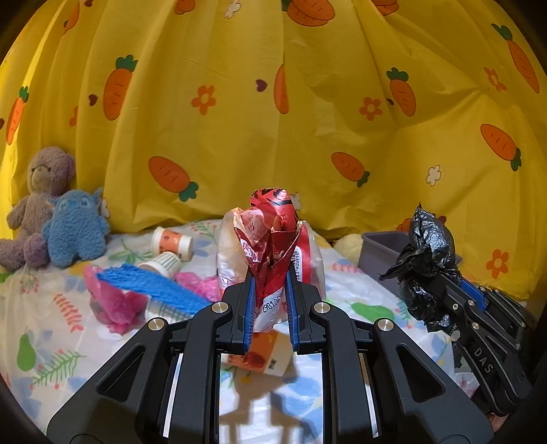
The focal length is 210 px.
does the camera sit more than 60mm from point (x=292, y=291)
Yes
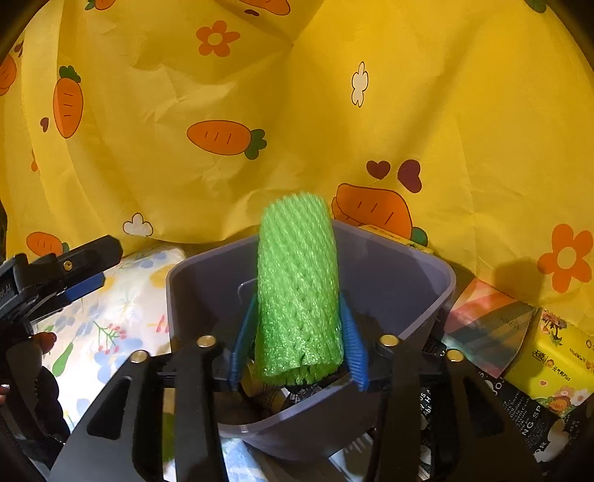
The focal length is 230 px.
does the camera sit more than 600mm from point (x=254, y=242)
No
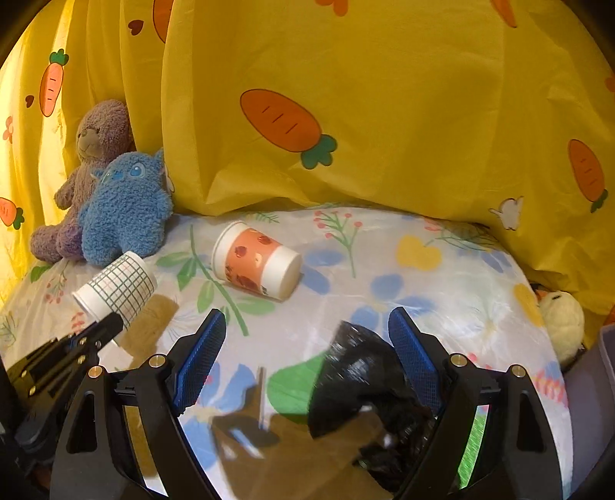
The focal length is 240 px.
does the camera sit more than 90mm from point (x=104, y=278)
Yes
